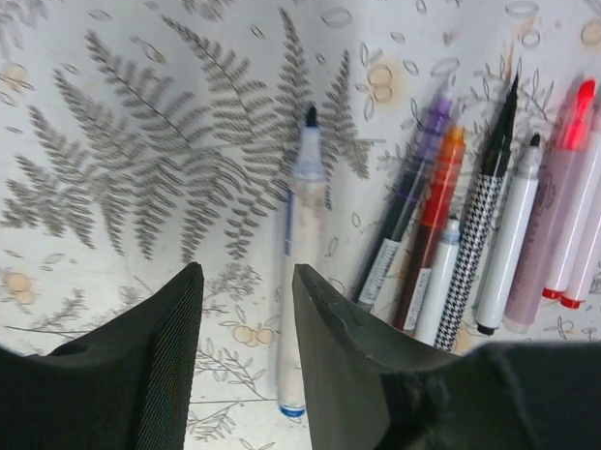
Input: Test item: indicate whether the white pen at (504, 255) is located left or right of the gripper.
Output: right
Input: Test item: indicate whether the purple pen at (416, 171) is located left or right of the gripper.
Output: right
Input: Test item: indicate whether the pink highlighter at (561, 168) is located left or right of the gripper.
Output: right
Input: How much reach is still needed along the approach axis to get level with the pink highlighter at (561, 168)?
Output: 4.0 cm
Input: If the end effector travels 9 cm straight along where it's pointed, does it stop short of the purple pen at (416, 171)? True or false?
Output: false
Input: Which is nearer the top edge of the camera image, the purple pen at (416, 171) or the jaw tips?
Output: the purple pen at (416, 171)
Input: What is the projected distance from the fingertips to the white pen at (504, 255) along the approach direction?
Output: 1.9 cm
